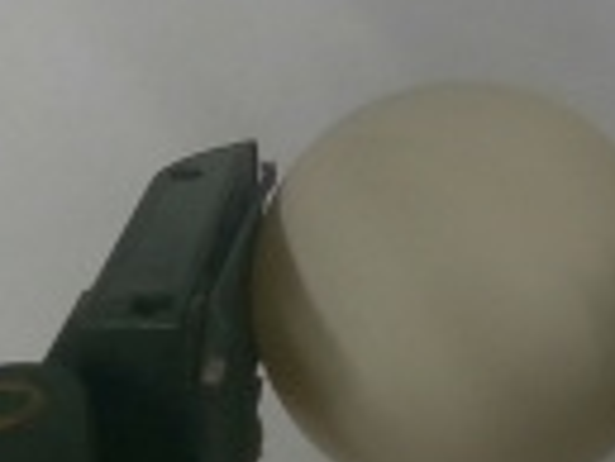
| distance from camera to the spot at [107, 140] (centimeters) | 19.4 |
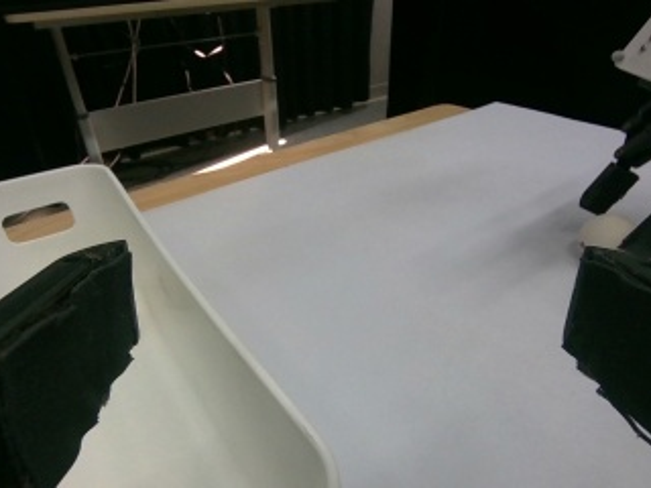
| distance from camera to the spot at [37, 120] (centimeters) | 164.7 |
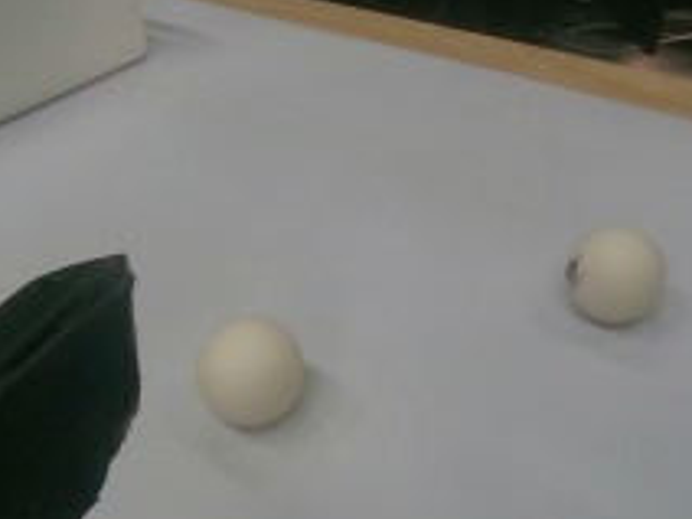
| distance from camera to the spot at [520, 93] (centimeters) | 46.9 |
